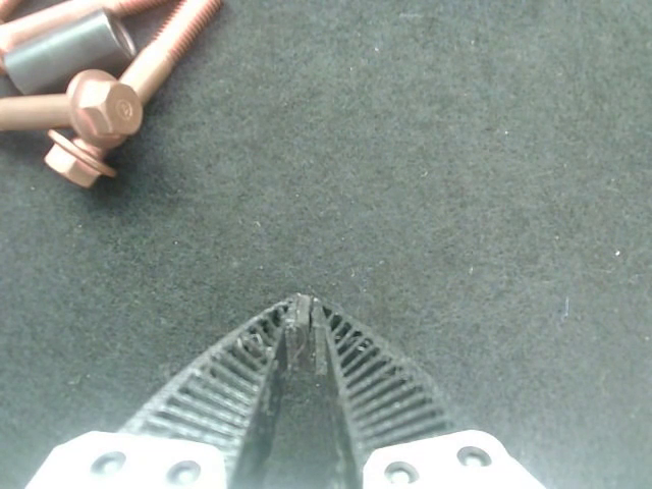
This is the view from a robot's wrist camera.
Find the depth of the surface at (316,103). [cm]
around 15.2 cm
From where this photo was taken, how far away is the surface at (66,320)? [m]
around 0.155 m
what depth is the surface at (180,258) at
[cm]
around 15.2 cm
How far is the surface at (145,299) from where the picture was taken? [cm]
around 15.2 cm
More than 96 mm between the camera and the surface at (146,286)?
yes
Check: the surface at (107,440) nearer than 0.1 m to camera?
yes
